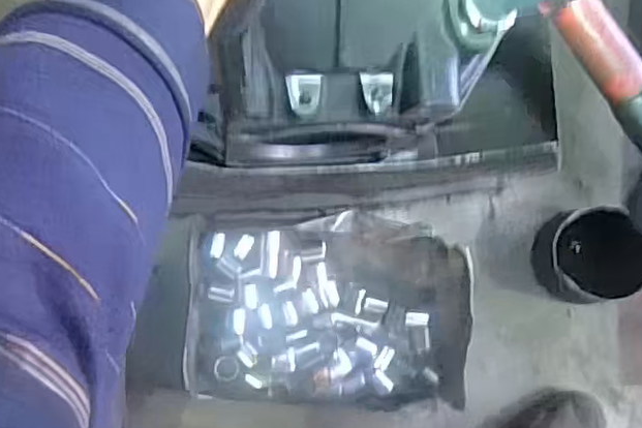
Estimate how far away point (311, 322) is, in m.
0.72
